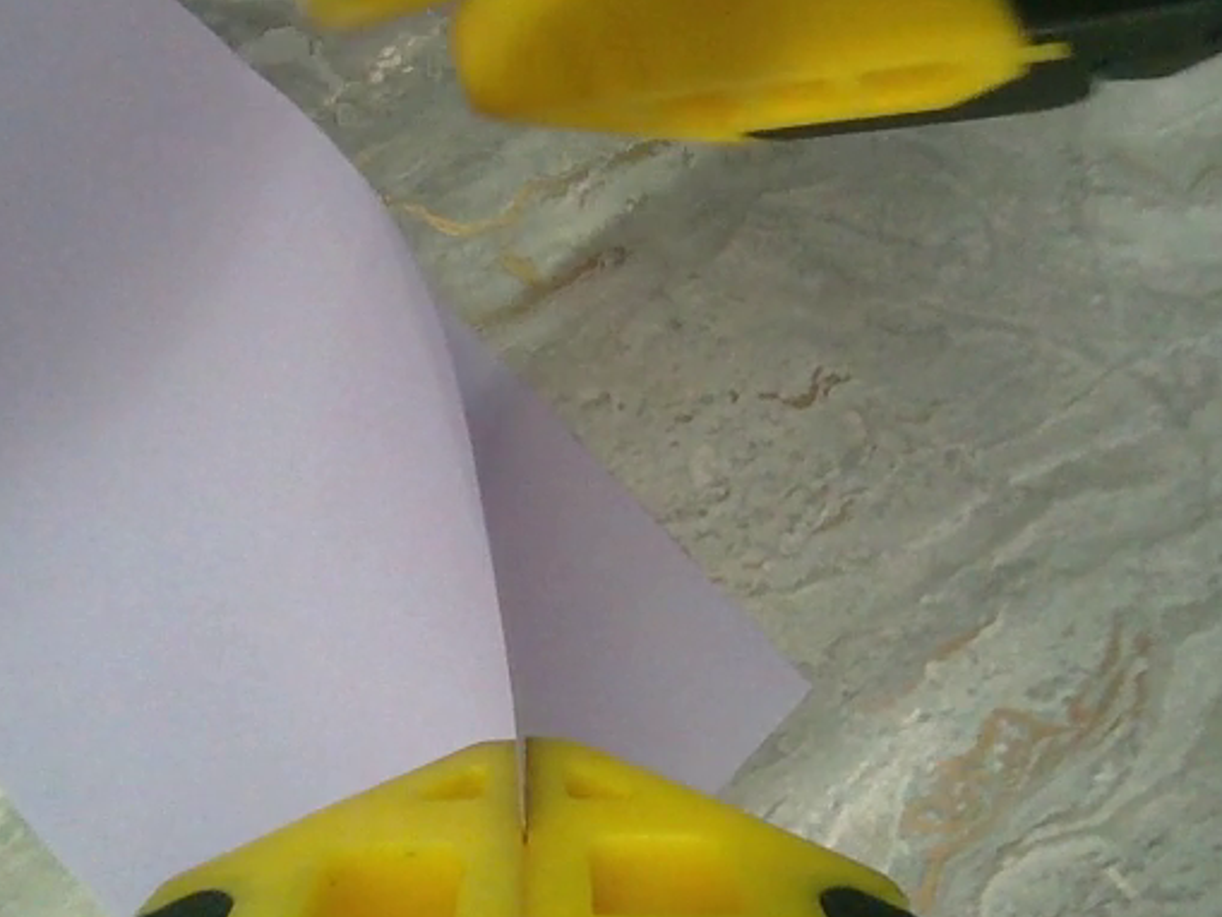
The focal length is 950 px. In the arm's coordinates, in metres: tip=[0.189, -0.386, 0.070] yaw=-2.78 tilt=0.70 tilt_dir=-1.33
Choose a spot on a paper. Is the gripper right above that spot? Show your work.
Paper: at (106, 402)
Spot straight below the gripper: (487, 753)
Offset right in the image ≈ -0.061 m
Offset up in the image ≈ 0.054 m
Image right, in the arm's axes = (cos(yaw), sin(yaw)) = (cos(-2.78), sin(-2.78)) = (-0.935, -0.354)
Image up, in the arm's axes = (-sin(yaw), cos(yaw)) = (0.354, -0.935)
Move = offset right × image right + offset up × image up = -0.061 × (-0.935, -0.354) + 0.054 × (0.354, -0.935) = (0.076, -0.029) m
Goal = tip + move = (0.189, -0.386) + (0.076, -0.029) = (0.265, -0.415) m
Length of the move = √(0.076² + (-0.029)²) = 0.081 m
Lined up (within 0.02 m)? 0.081 ≥ 0.02, so no
